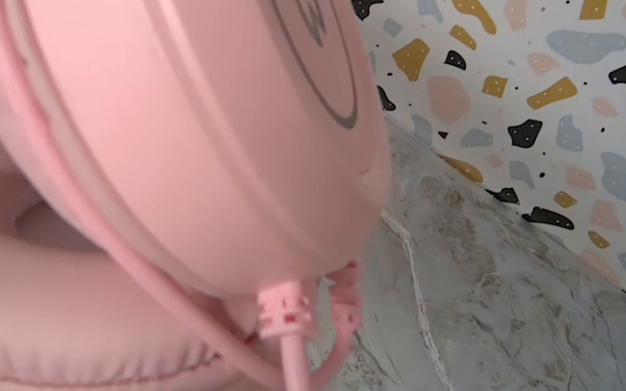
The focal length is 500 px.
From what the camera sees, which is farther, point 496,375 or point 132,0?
point 496,375

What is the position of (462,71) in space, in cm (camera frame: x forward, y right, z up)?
(59.1, 16.8, 13.6)

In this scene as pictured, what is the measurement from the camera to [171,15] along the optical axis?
62 mm

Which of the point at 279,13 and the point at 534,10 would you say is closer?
the point at 279,13

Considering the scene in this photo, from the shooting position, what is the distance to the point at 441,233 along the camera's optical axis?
59.7 cm

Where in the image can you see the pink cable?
[299,387]

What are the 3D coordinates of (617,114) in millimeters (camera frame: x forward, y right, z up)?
(538, 302, 80)

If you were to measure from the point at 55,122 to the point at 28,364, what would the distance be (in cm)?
4.9

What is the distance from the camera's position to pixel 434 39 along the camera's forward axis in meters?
0.580

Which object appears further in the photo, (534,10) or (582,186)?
(582,186)

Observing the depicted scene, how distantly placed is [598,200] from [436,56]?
0.237m

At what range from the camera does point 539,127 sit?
1.931ft

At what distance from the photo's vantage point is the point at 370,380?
48.9 centimetres

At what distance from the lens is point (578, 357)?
0.580 m

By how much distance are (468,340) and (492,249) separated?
0.378ft

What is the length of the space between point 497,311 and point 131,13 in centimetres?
57.2

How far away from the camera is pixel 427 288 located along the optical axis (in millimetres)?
557

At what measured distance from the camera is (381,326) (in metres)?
0.518
